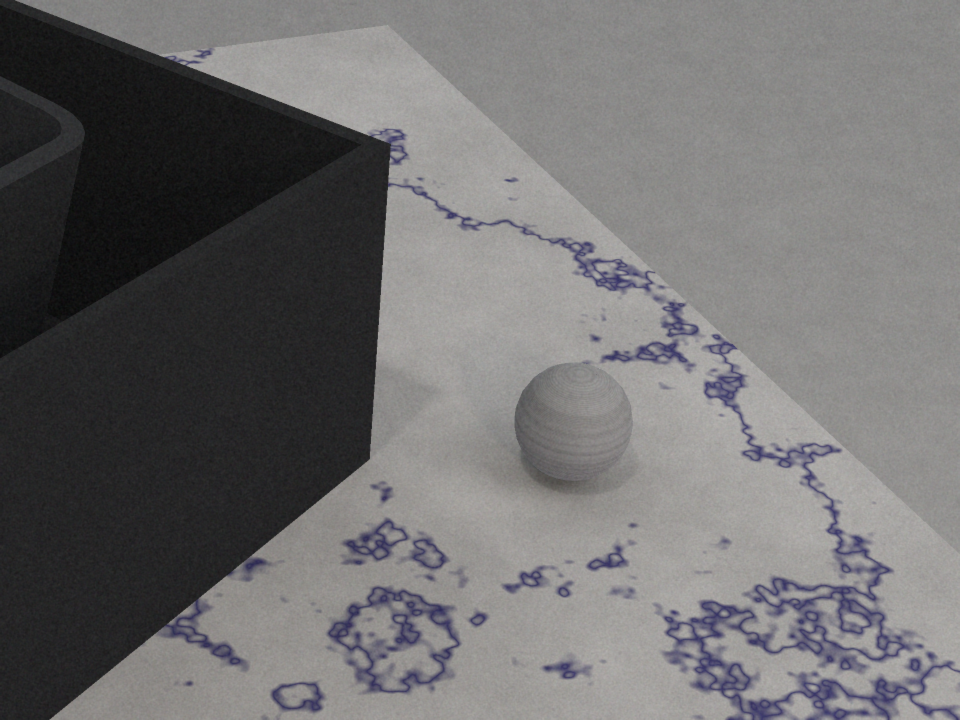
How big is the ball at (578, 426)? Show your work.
True span ≈ 3.9 cm
Endpoints: (532, 380), (615, 463)
Apparent span = √((615 - 532)² + (463 - 380)²) = 117 px
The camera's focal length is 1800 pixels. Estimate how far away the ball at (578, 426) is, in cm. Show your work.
Distance from the camera = focal length × true span / apparent span = 1800 × 3.9 / 117 = 60.0 cm
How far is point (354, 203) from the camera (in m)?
0.539
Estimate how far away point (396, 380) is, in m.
0.652
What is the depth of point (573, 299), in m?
0.709
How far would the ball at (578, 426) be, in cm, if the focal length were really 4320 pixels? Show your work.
Distance from the camera = focal length × true span / apparent span = 4320 × 3.9 / 117 = 144.0 cm
